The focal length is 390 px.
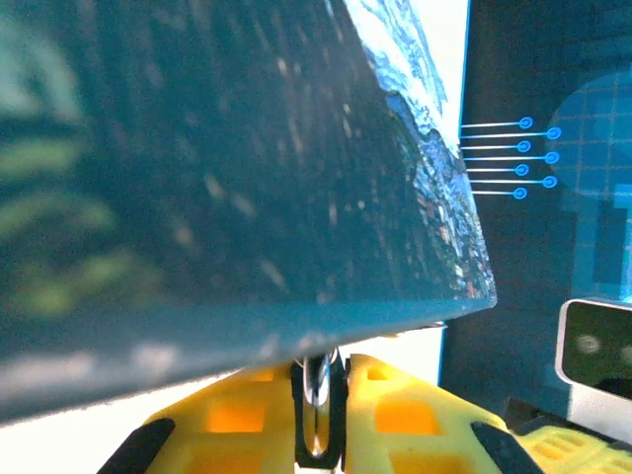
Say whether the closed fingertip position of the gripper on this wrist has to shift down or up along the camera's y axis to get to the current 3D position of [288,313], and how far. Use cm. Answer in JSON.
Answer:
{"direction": "up", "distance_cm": 2.4}

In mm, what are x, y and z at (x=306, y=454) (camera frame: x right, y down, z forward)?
(-2, 38, 67)

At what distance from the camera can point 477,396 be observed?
62.4cm

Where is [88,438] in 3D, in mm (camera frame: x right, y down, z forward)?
(-74, 66, 124)

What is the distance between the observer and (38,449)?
4.39 inches

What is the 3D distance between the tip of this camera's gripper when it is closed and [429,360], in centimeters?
48.8

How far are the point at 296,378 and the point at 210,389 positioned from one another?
0.017 m

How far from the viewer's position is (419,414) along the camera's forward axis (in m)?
0.068

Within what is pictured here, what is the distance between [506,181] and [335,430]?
628mm

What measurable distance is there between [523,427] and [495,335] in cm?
49.9

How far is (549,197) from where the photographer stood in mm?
577

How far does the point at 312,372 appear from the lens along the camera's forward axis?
0.070 meters

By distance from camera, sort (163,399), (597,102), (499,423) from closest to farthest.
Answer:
(499,423), (163,399), (597,102)

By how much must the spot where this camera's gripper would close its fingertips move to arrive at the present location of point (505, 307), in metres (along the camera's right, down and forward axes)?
(0.298, 0.078, 0.512)

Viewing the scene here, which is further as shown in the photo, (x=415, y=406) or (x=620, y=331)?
(x=620, y=331)

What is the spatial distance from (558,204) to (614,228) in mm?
77

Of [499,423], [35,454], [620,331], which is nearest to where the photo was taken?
[499,423]

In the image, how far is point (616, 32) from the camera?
53.9 centimetres

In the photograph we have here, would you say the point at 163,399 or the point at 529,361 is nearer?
the point at 163,399

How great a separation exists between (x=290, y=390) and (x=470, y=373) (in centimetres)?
64.5

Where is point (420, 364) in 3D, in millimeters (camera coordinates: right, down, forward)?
(134, 165, 493)

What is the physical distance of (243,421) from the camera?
67mm

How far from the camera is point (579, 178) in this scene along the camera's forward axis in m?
0.558

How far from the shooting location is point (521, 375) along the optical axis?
59.1 cm

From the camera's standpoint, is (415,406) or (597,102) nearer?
(415,406)

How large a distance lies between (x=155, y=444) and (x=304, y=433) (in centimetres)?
2.5

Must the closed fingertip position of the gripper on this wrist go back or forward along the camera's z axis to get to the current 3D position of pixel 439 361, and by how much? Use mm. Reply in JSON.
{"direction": "forward", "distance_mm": 509}
